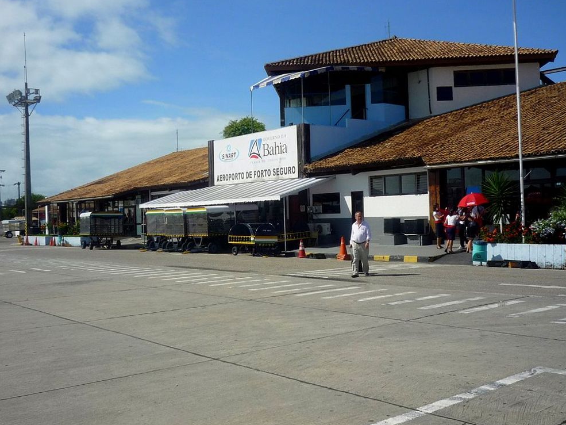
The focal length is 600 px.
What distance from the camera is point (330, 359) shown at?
707 centimetres

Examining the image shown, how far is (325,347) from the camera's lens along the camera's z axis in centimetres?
771

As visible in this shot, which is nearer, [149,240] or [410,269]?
[410,269]

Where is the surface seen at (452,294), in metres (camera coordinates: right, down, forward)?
(3.46, 1.67, 12.22)

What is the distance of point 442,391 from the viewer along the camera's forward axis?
5.66m

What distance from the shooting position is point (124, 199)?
50.2 metres

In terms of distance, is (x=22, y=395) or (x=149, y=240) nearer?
(x=22, y=395)

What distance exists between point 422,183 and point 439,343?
19205 mm

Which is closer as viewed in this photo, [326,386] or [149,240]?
[326,386]

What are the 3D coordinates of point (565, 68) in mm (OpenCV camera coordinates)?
(12768, -6529, 27129)

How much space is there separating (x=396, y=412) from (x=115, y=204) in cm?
4941

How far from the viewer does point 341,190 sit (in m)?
29.6

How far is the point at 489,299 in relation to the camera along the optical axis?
1123 centimetres

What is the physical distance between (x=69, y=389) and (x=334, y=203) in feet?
80.2

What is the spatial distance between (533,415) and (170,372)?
3.80 metres

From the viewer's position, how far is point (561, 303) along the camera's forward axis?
1063 centimetres

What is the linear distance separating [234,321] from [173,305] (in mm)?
2443

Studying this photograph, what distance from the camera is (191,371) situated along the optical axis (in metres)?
6.78

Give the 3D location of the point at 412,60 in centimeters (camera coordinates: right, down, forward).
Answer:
(687, -809, 3176)

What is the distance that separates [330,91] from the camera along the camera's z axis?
33.6m

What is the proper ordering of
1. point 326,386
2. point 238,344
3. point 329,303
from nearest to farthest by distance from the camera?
point 326,386, point 238,344, point 329,303

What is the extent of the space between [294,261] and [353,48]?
19244 mm

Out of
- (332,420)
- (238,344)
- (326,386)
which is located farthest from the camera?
(238,344)
